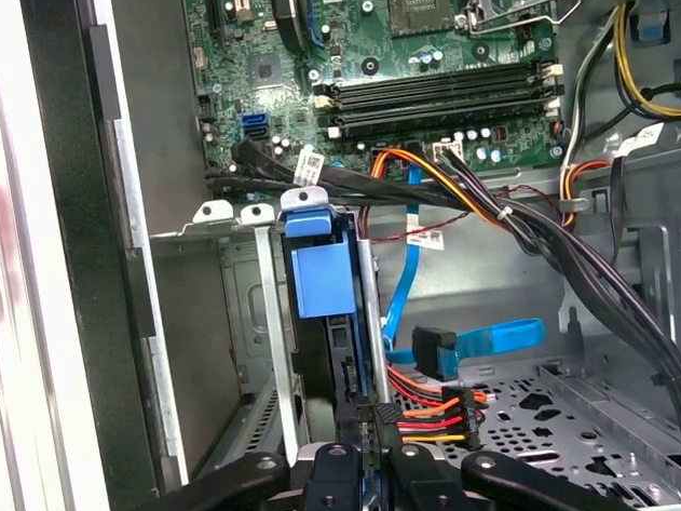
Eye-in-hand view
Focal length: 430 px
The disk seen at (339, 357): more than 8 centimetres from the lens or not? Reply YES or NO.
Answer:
YES
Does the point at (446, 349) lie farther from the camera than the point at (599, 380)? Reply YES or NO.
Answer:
NO
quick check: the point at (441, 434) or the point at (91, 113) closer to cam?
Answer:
The point at (91, 113)
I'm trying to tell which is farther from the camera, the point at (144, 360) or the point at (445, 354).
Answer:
The point at (144, 360)
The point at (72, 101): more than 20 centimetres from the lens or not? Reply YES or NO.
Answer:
NO
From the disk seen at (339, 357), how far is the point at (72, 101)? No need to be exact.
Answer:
13 centimetres
